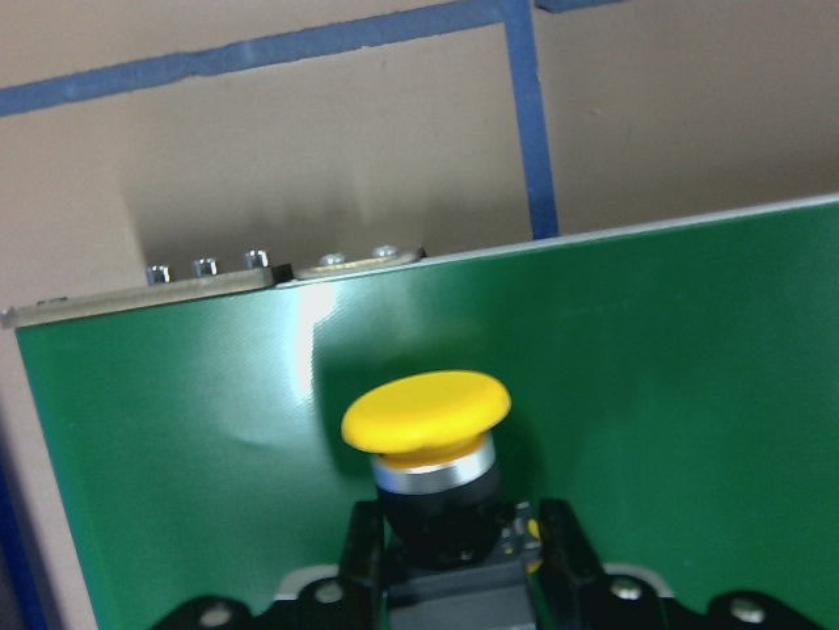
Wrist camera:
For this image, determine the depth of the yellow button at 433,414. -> Approx. 0.137 meters
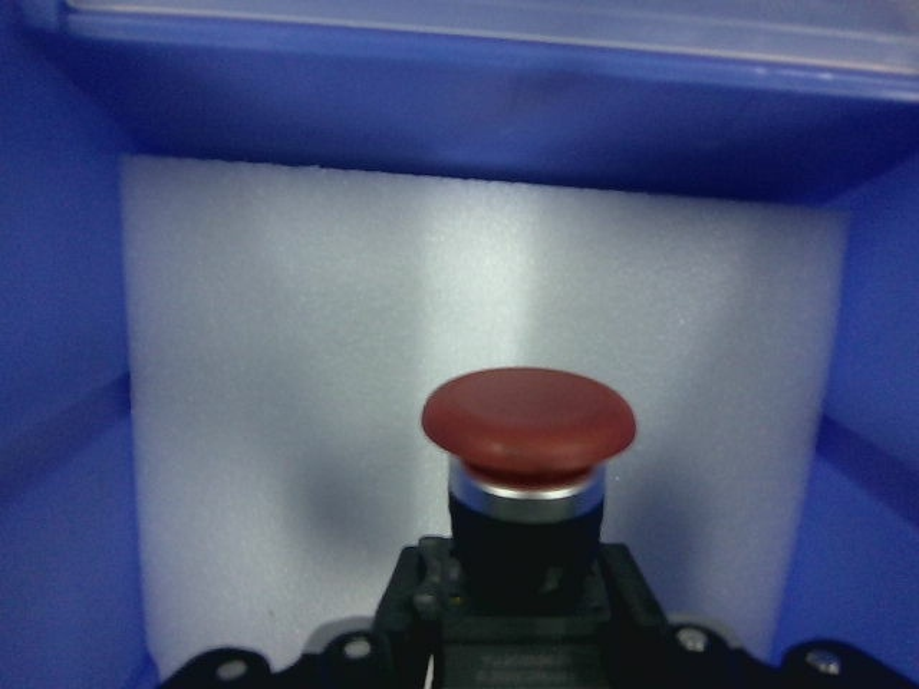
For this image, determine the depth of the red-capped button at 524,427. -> Approx. 0.129 meters
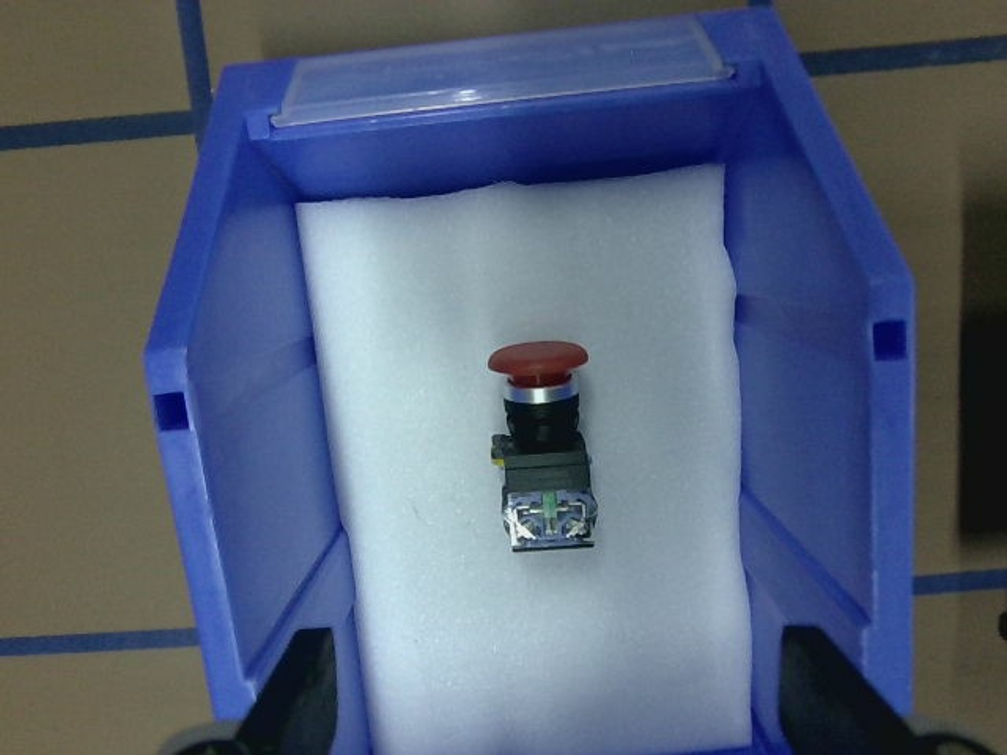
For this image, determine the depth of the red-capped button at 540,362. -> Approx. 0.265 meters
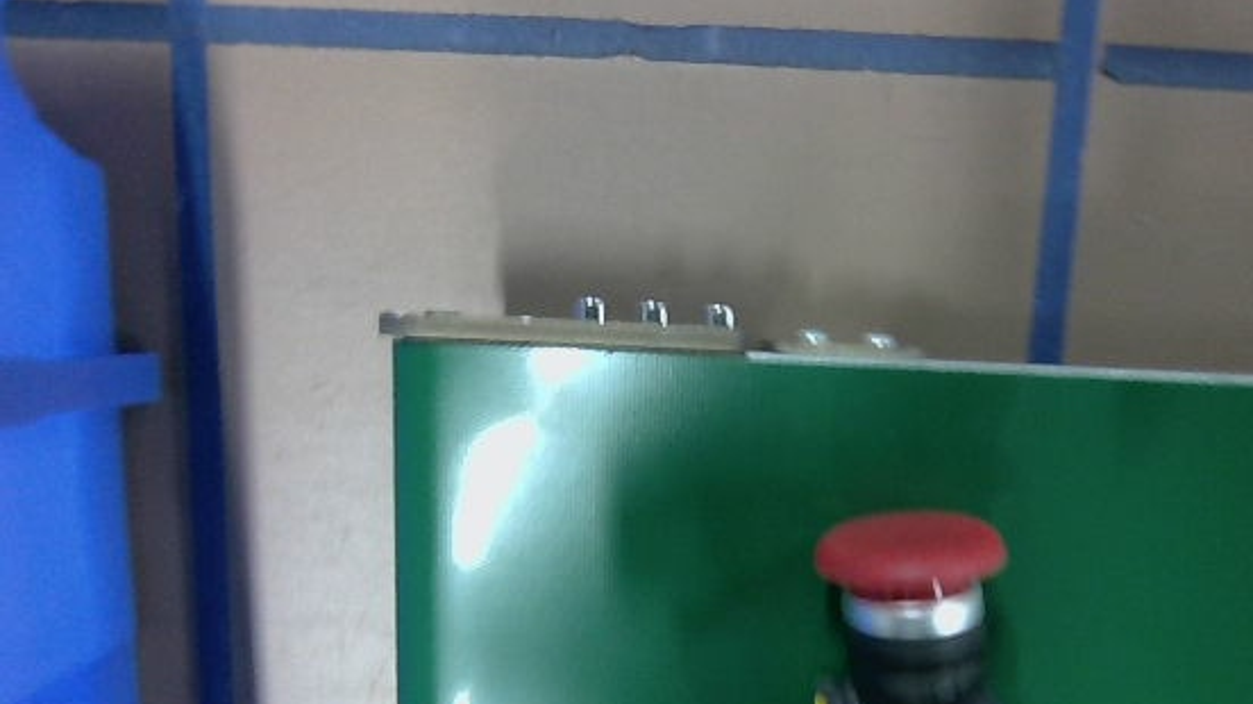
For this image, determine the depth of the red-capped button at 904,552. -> Approx. 0.232 meters
